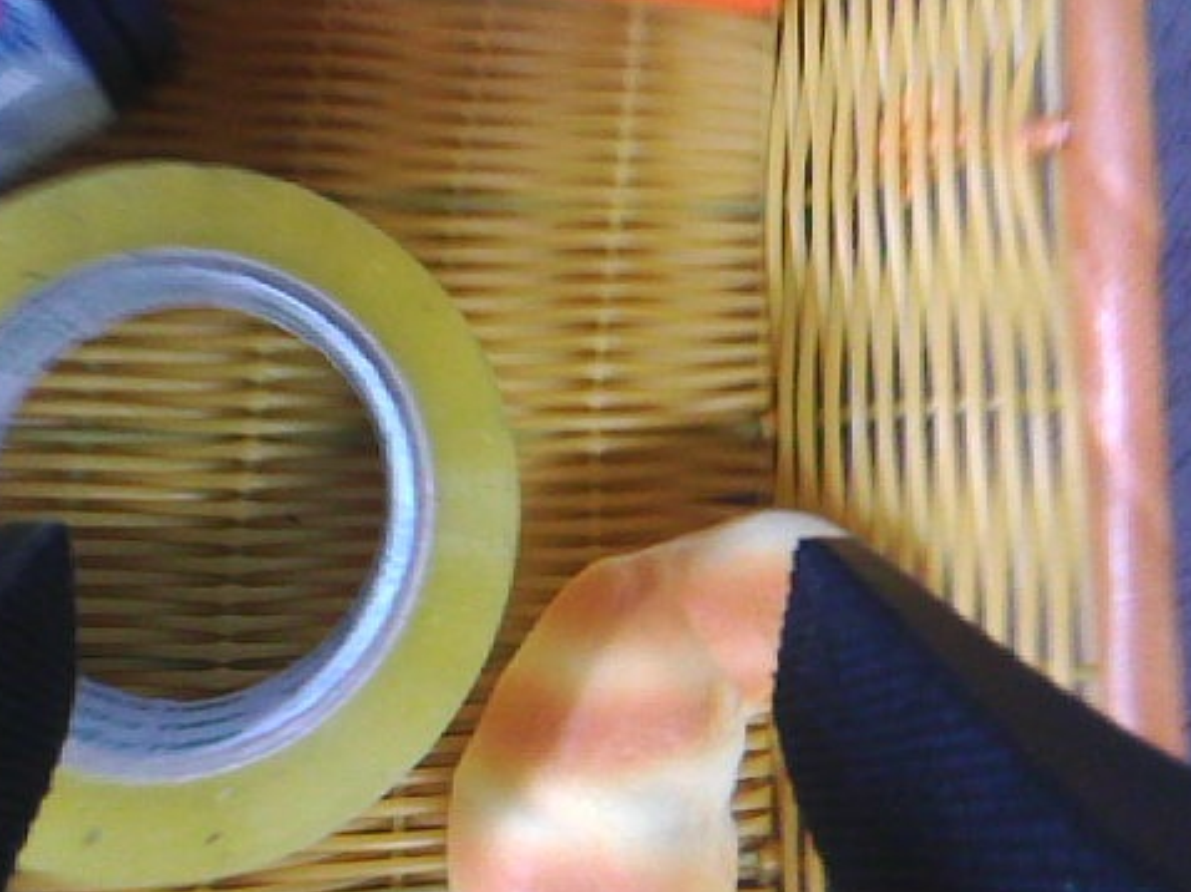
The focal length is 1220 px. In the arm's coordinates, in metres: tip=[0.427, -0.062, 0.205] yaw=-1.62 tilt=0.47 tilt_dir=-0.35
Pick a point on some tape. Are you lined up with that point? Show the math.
Tape: pixel (173, 791)
Going straight down, the gripper lands at: (384, 563)
Gap right in the image ≈ -0.032 m
Gap up in the image ≈ -0.032 m
Image right, in the arm's axes = (cos(yaw), sin(yaw)) = (cos(-1.62), sin(-1.62)) = (-0.049, -0.999)
Image up, in the arm's axes = (-sin(yaw), cos(yaw)) = (0.999, -0.049)
Move = gap right · image right + gap up · image up = -0.032 · (-0.049, -0.999) + (-0.032) · (0.999, -0.049) = (-0.030, 0.034) m
Goal = tip + move = (0.427, -0.062) + (-0.030, 0.034) = (0.397, -0.028) m
Distance to move = √((-0.030)² + 0.034²) = 0.045 m
Lined up (within 0.02 m)? 0.045 ≥ 0.02, so no
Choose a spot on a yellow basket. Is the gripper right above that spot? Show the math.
Yellow basket: pixel (820, 260)
Going straight down, the gripper lands at: (384, 563)
Gap right in the image ≈ 0.096 m
Gap up in the image ≈ 0.056 m
Image right, in the arm's axes = (cos(yaw), sin(yaw)) = (cos(-1.62), sin(-1.62)) = (-0.049, -0.999)
Image up, in the arm's axes = (-sin(yaw), cos(yaw)) = (0.999, -0.049)
Move = gap right · image right + gap up · image up = 0.096 · (-0.049, -0.999) + 0.056 · (0.999, -0.049) = (0.051, -0.099) m
Goal = tip + move = (0.427, -0.062) + (0.051, -0.099) = (0.478, -0.161) m
Distance to move = √(0.051² + (-0.099)²) = 0.111 m
Lined up (within 0.02 m)? 0.111 ≥ 0.02, so no
